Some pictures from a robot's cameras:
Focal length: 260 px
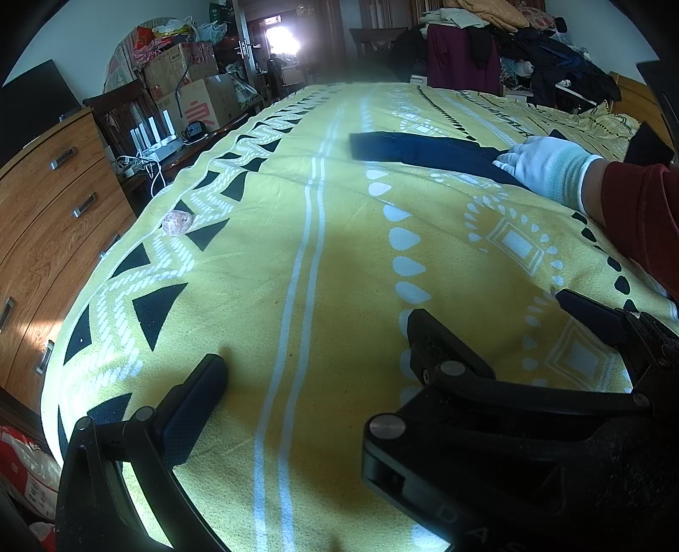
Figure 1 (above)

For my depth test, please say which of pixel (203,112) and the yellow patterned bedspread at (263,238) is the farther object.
Pixel (203,112) lies farther out.
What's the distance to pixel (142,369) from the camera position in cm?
Estimated at 10.5 cm.
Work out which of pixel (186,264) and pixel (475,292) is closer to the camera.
Pixel (475,292) is in front.
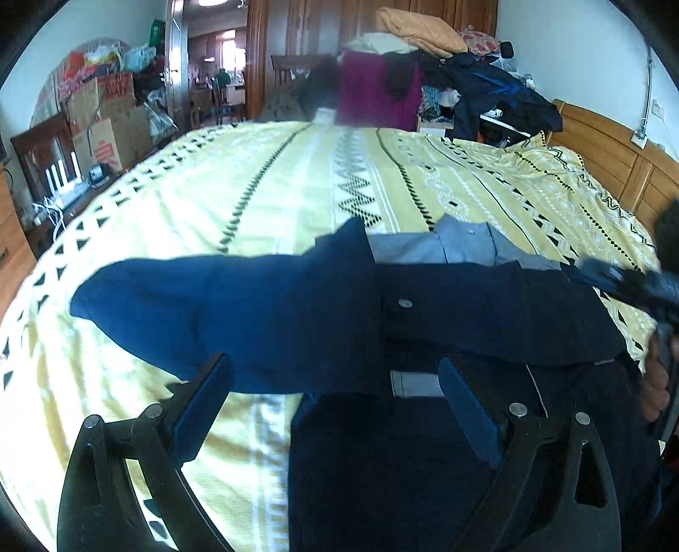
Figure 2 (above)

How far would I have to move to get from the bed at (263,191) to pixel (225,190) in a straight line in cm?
I get 8.8 cm.
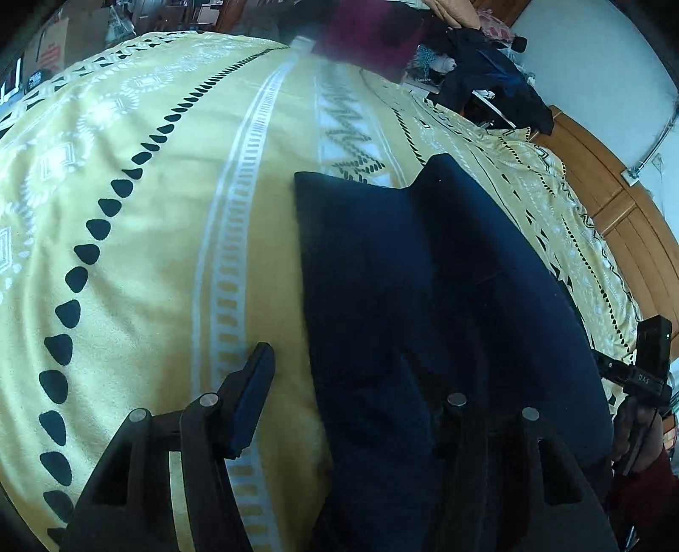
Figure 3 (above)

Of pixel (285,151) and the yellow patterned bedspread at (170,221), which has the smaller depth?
That's the yellow patterned bedspread at (170,221).
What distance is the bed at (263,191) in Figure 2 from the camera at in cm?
49.1 cm from the camera.
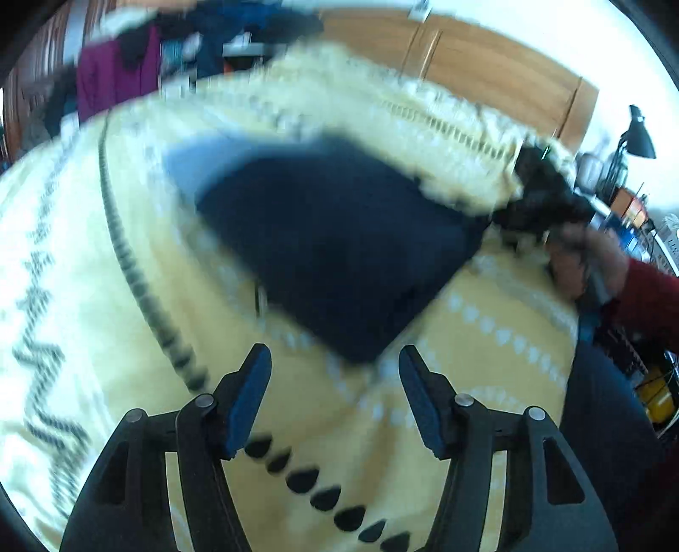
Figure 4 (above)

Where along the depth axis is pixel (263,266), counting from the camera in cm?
Estimated at 19.9 cm.
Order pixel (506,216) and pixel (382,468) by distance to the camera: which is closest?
Pixel (382,468) is the nearer one.
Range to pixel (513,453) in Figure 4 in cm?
5.2 cm from the camera.
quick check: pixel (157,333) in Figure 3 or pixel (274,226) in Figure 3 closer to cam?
Pixel (157,333) in Figure 3 is the nearer one.
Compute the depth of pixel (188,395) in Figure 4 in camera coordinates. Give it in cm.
Somewhere near 12.9 cm.
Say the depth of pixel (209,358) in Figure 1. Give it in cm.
9.8 cm, roughly.
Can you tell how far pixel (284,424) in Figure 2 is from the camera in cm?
Estimated at 18.7 cm.
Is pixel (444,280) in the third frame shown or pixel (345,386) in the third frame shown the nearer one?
Closer: pixel (345,386) in the third frame shown
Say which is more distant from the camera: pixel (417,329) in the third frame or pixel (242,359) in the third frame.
Pixel (417,329) in the third frame is the farther one.
